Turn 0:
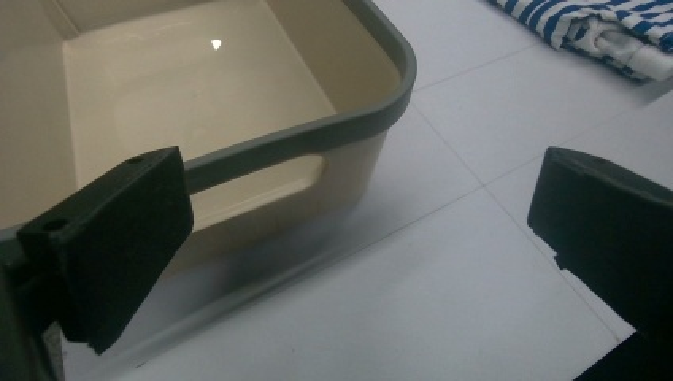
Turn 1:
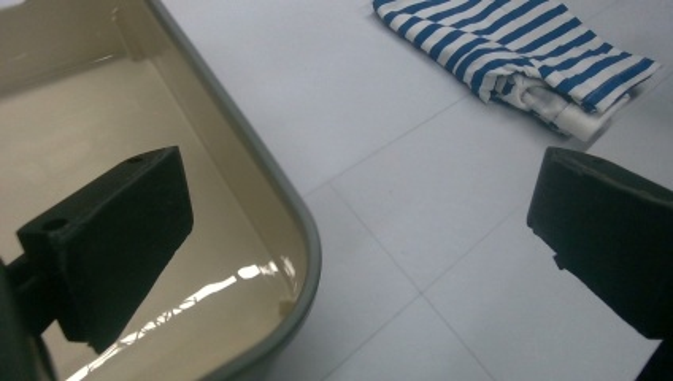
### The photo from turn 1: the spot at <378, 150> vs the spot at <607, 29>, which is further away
The spot at <607, 29>

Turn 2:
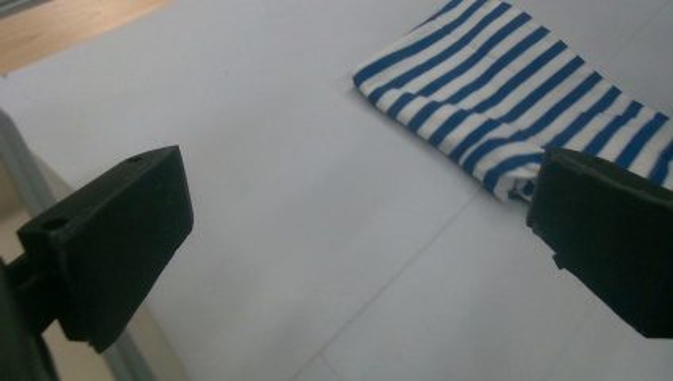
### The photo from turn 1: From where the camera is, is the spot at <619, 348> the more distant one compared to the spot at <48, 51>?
No

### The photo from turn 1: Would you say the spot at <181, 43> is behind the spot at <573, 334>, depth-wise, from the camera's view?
No

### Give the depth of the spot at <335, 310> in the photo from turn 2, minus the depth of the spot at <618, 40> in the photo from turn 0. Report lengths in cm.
-7.8 cm

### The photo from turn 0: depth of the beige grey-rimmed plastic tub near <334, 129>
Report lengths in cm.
Around 13.4 cm

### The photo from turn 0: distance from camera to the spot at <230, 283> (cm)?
Around 18.6 cm

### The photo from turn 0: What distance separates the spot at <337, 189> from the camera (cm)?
Around 18.5 cm

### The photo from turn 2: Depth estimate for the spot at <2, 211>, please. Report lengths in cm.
Around 19.8 cm

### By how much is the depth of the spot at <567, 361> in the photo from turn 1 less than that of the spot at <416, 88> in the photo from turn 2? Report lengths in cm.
6.6 cm

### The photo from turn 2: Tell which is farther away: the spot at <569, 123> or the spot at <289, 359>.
The spot at <569, 123>

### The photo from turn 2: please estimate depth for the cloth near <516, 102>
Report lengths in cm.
Around 25.7 cm

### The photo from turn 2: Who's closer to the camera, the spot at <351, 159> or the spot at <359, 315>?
The spot at <359, 315>

